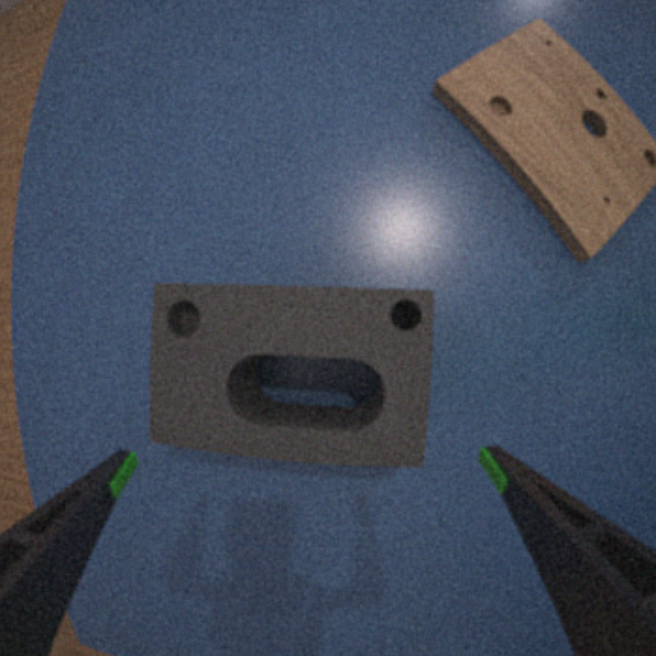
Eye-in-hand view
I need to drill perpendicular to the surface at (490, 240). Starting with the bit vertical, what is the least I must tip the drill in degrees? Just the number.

0

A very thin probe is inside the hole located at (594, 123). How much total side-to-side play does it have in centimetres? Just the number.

2.8

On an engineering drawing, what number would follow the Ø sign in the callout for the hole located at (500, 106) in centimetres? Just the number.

2.0

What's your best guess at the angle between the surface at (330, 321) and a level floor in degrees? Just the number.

0

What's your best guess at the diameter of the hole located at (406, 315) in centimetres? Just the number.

1.8

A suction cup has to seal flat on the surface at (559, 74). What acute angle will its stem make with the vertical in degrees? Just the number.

0

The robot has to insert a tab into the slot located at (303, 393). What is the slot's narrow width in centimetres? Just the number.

4.1

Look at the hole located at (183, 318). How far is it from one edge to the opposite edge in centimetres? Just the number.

2.2

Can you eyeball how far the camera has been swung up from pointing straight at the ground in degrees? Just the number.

4

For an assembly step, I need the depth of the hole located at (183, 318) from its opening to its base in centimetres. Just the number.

1.8

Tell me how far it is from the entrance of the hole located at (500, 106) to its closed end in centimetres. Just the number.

1.0

